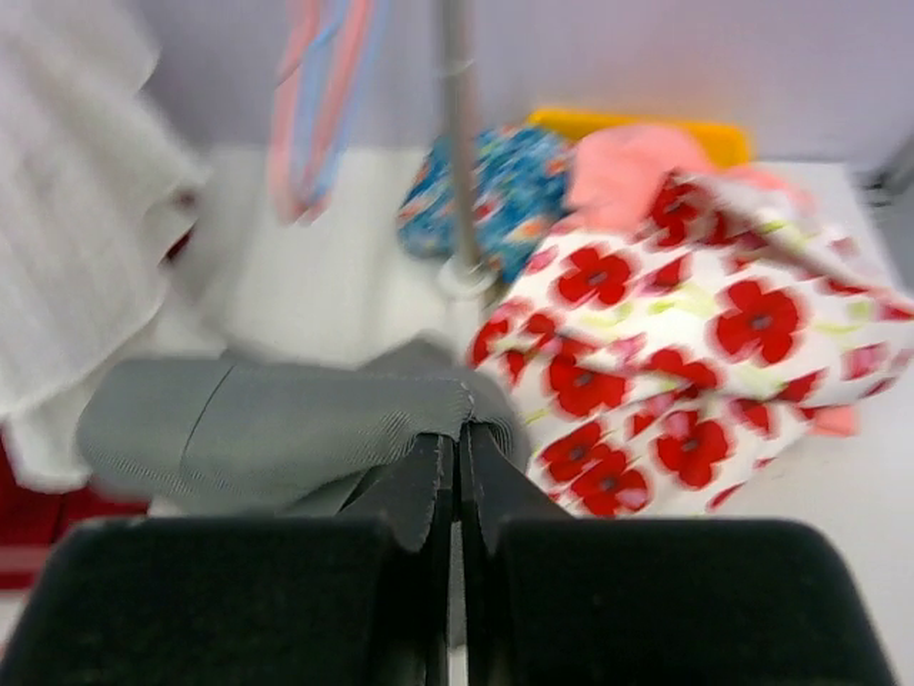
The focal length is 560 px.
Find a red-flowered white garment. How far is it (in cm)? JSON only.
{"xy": [667, 356], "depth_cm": 40.1}
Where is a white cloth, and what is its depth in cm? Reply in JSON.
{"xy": [93, 165], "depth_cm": 34.2}
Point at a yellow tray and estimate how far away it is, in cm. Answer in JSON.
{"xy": [724, 142], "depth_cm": 62.6}
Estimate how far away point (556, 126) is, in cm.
64.4
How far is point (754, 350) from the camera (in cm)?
39.6
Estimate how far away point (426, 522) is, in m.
0.076
